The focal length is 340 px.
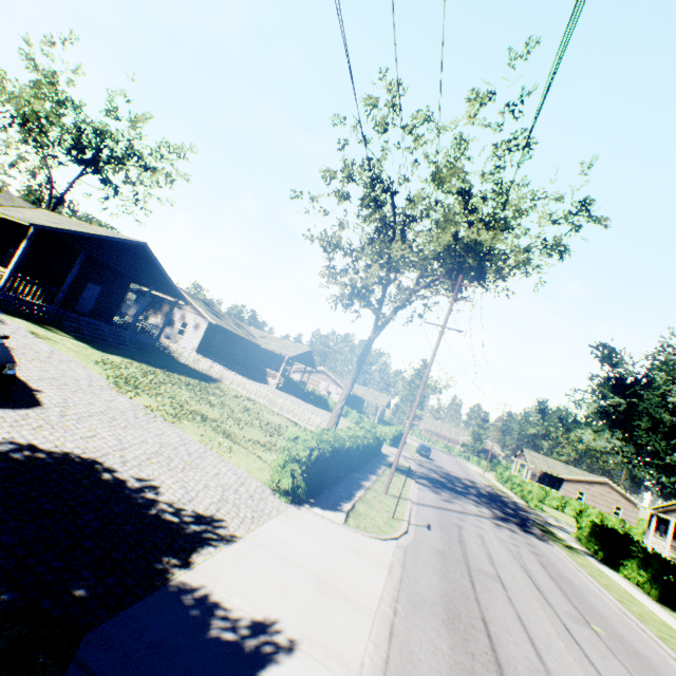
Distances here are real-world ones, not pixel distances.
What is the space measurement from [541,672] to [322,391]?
5032cm

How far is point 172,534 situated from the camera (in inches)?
262

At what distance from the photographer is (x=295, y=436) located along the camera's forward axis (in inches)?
458

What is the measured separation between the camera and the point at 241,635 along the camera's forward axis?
16.3ft

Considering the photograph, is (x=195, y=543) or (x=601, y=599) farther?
(x=601, y=599)

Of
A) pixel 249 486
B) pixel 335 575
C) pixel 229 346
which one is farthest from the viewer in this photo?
pixel 229 346

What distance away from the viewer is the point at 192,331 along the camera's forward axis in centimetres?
3481

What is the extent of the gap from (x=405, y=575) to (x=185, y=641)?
20.7 ft

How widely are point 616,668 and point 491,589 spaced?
3.02 m

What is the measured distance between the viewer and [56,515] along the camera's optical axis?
18.7 feet

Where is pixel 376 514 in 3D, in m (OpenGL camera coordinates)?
(1.46, -6.71, -12.81)

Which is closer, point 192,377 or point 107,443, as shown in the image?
point 107,443

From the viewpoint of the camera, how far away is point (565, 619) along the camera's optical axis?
1035 centimetres

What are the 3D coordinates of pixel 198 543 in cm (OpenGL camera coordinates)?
(-281, -412, -678)

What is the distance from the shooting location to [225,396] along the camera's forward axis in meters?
22.4

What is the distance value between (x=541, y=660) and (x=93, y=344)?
22.0m

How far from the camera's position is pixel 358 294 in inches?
864

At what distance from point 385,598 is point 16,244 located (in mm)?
26027

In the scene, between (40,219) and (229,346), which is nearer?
(40,219)

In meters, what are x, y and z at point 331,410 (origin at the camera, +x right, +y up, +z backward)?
(-1.08, -11.34, -52.97)

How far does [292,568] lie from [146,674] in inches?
142

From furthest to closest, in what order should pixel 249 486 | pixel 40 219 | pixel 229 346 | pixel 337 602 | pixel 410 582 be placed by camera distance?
pixel 229 346
pixel 40 219
pixel 249 486
pixel 410 582
pixel 337 602

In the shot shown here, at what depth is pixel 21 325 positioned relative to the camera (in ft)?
50.7
